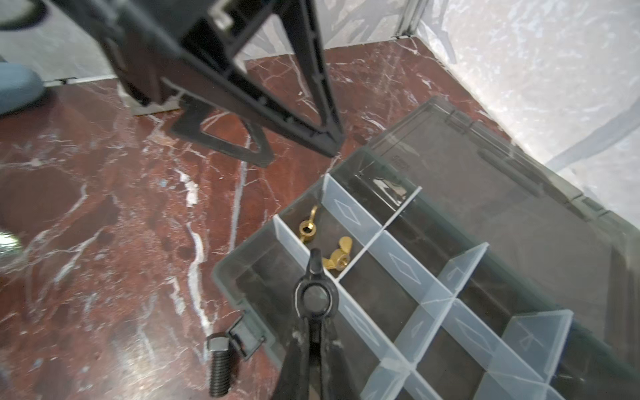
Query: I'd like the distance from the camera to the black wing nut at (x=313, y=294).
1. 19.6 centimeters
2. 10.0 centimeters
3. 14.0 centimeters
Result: 2
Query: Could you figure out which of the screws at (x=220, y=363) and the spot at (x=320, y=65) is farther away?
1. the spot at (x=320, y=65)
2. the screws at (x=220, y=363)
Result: 2
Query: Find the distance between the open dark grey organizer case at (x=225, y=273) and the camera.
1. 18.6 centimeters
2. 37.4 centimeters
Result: 1
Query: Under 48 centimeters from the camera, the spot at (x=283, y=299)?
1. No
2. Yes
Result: 2
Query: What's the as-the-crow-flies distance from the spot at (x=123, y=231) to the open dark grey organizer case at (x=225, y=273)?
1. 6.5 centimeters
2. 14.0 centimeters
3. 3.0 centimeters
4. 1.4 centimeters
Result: 2
